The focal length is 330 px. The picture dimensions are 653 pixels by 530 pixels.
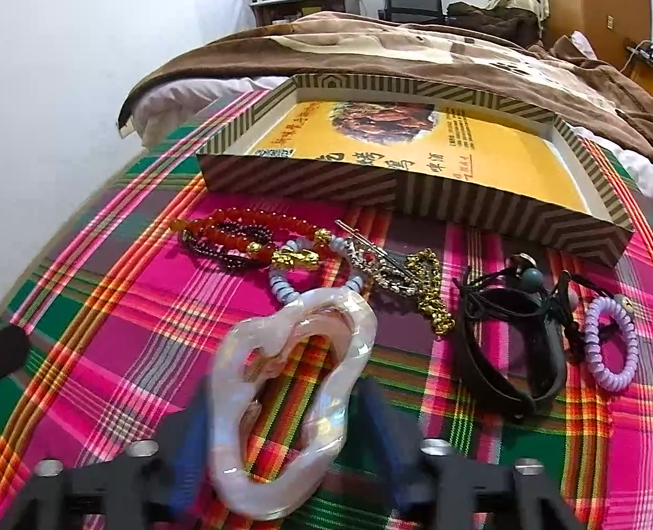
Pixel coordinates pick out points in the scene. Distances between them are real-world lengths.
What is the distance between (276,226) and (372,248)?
0.063 metres

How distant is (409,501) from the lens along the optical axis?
59mm

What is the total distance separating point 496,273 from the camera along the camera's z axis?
16.9 centimetres

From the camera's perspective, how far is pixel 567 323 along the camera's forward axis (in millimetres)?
133

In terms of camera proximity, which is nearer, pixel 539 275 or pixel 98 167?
pixel 539 275

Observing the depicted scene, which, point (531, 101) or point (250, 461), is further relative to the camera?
point (531, 101)

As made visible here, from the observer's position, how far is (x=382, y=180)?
197 mm

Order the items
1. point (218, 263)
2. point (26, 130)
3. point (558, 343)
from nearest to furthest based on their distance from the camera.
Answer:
point (558, 343)
point (218, 263)
point (26, 130)

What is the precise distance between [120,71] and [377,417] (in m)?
1.675

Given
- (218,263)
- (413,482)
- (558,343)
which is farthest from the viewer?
(218,263)

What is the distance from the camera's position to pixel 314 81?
37.2 centimetres

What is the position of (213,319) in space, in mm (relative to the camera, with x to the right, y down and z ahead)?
(-58, 28, 162)

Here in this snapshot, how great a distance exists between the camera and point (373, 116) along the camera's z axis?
32.5 cm

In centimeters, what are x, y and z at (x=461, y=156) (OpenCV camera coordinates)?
(11.9, -9.6, 26.2)

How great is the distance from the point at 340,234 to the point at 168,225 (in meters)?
0.126

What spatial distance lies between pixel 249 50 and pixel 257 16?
188.2 centimetres

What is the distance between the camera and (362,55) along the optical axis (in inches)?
29.84

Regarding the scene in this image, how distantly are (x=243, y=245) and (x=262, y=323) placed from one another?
75 millimetres

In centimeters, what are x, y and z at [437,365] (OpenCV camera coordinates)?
(5.1, 4.4, 13.9)

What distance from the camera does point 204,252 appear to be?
191 millimetres

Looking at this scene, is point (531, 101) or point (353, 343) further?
point (531, 101)

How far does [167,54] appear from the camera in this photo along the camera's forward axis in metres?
1.353

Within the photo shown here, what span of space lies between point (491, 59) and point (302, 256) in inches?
47.04
